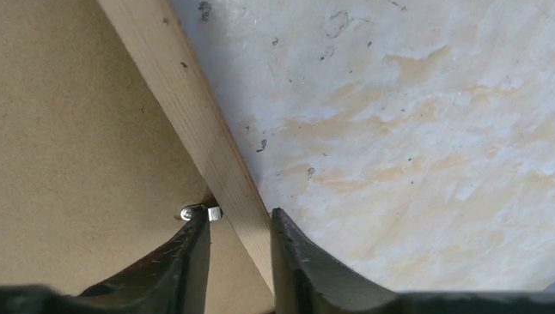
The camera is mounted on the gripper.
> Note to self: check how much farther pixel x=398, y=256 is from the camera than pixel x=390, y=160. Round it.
2 inches
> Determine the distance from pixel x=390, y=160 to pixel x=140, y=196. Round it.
4 inches
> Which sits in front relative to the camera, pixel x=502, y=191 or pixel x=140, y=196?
pixel x=140, y=196
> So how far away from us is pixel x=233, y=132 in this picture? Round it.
5 inches
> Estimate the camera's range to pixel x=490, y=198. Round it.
9 inches
